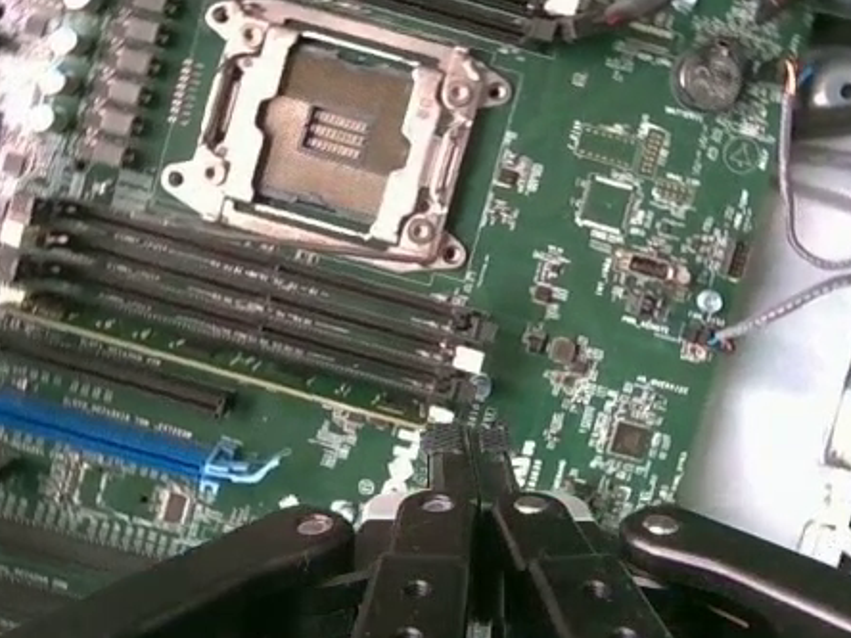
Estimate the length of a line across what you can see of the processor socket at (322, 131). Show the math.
Physical span: about 8.3 cm
Endpoints: (207, 101), (459, 167)
Span in pixels = sqrt((459 - 207)^2 + (167 - 101)^2) = 260 px
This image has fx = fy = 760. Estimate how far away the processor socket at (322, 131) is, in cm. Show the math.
Distance from the camera = focal length * physical span / span in pixels = 760 * 8.3 / 260 = 24.3 cm
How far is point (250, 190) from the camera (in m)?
0.243
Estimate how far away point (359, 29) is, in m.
0.247
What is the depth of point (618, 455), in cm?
25.0
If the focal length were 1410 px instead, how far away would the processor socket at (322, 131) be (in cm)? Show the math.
Distance from the camera = focal length * physical span / span in pixels = 1410 * 8.3 / 260 = 45.0 cm
